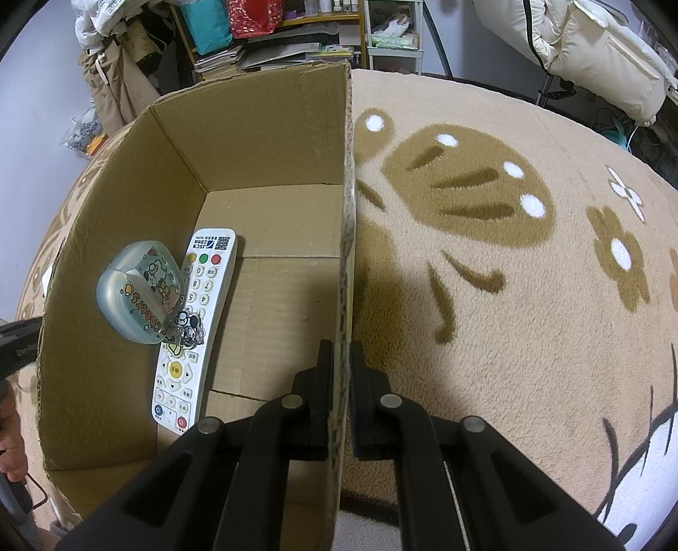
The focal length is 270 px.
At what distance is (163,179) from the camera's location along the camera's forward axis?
16.4 cm

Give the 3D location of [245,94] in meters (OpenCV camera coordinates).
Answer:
(-0.058, -0.114, 0.135)

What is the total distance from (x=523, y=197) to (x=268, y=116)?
22.5 centimetres

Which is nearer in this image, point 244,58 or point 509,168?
point 509,168

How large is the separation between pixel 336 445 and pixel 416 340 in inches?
4.30

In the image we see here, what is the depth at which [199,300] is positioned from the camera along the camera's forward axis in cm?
16.5

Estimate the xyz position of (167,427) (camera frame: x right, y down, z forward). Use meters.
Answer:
(-0.117, 0.103, 0.135)

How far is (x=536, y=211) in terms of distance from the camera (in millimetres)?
191

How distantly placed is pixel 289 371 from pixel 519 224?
0.212 m

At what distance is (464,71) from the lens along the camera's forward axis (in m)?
0.923

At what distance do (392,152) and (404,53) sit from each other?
833 mm

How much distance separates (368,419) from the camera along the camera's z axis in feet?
0.230

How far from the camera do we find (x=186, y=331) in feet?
0.510

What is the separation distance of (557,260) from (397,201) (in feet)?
0.481

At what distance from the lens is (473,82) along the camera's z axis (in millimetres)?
959

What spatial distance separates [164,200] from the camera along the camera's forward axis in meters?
0.168

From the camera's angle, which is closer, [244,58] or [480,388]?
[480,388]

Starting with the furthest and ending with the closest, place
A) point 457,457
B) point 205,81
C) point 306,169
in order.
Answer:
point 306,169
point 205,81
point 457,457

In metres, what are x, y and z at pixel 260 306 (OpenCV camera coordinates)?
(-0.054, 0.021, 0.178)

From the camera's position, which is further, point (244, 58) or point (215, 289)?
point (244, 58)

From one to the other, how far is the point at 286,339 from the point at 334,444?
0.361ft

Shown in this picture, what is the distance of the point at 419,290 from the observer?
174 millimetres

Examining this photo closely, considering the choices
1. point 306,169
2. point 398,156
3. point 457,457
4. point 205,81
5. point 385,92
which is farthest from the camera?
point 385,92
